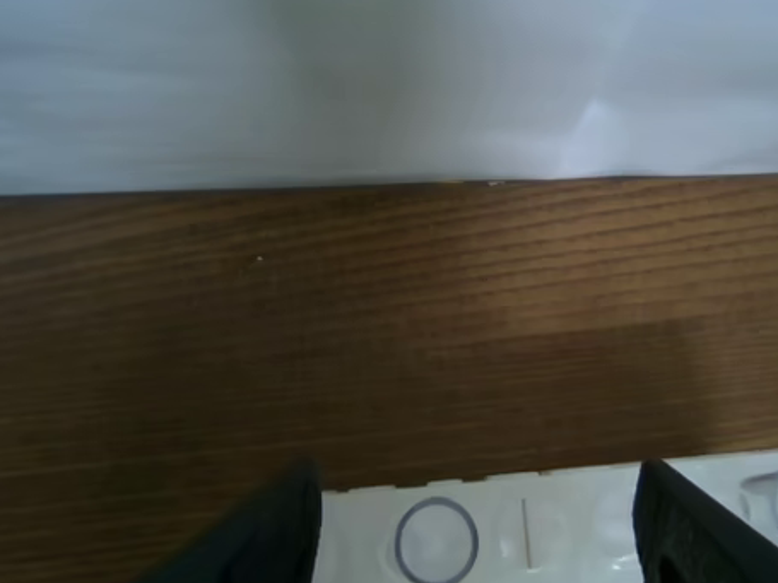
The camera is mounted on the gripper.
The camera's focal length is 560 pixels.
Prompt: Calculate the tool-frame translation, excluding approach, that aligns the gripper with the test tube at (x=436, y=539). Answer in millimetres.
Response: 11 to the left; 44 down

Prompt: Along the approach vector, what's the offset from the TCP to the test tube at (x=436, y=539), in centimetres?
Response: 2.6

